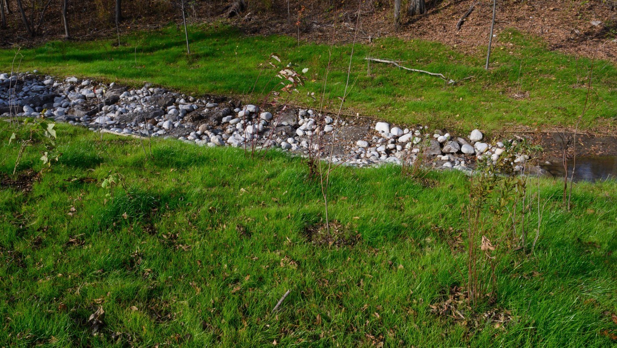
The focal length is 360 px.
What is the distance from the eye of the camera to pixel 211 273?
315 centimetres

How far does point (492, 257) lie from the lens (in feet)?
8.94

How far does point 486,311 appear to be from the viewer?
283cm

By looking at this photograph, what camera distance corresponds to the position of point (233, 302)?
2.84 meters

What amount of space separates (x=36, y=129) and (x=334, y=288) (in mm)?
3717

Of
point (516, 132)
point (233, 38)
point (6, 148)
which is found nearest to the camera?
point (6, 148)

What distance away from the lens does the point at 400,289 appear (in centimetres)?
301

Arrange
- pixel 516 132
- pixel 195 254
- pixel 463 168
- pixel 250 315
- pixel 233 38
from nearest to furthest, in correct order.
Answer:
pixel 250 315 → pixel 195 254 → pixel 463 168 → pixel 516 132 → pixel 233 38

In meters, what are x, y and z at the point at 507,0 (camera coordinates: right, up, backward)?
(9.46, 8.24, -17.11)

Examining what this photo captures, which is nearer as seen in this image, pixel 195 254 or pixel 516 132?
pixel 195 254

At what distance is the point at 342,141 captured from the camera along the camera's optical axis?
29.8ft

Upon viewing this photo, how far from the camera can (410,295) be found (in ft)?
9.75

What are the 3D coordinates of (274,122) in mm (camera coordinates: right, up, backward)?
(-894, 1332, -9398)

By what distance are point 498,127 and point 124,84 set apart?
11.2 meters

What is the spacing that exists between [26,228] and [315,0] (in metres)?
19.2

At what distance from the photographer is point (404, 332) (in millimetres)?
2643

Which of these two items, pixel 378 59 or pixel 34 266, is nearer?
pixel 34 266

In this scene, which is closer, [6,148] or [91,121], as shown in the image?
[6,148]

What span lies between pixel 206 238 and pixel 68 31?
18163 mm

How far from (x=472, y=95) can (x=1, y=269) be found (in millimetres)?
11428

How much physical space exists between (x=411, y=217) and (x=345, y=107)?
687cm

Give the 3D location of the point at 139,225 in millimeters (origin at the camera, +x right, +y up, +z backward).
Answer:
(-1719, -527, -3652)

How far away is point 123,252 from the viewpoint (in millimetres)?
3291
